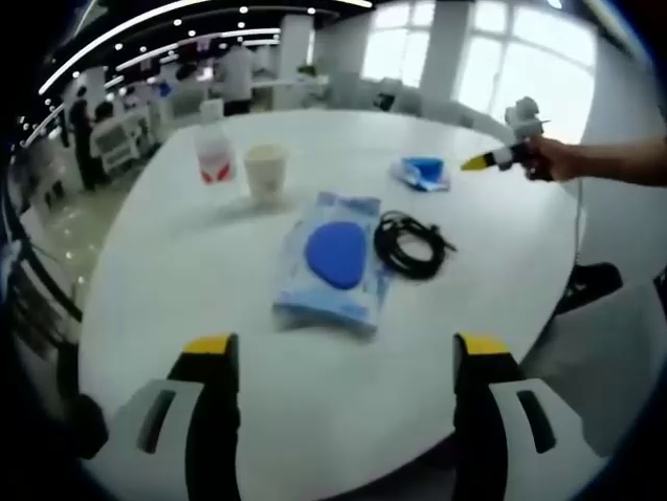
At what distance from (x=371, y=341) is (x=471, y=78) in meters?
3.09

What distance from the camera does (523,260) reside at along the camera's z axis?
1.036 ft

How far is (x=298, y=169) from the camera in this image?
44.9cm

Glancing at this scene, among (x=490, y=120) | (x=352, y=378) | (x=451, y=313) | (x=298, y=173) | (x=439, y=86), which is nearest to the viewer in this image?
(x=352, y=378)

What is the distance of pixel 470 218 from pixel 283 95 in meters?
2.98

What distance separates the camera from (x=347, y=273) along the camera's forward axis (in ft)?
0.83

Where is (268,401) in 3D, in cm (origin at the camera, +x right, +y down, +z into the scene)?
(-5.8, 13.2, 15.6)

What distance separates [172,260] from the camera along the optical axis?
0.814 feet

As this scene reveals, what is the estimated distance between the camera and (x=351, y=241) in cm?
28.9

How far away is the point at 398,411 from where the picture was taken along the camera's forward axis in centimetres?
15.7

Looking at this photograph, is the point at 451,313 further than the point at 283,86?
No

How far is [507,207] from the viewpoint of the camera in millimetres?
460

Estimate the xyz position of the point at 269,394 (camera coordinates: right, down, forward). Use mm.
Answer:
(-57, 126, 161)

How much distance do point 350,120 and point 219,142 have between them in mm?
764

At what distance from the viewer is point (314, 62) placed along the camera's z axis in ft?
8.93

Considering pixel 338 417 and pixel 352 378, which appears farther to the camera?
pixel 352 378

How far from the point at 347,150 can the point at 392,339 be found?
1.635 feet

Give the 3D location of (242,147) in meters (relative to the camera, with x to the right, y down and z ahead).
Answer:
(-0.254, -0.282, 0.532)

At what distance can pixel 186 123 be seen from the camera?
5.295 feet

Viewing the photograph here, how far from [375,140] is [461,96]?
2522mm

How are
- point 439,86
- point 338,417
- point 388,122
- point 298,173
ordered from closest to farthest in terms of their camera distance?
point 338,417 < point 298,173 < point 388,122 < point 439,86

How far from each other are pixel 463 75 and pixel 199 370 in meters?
3.26
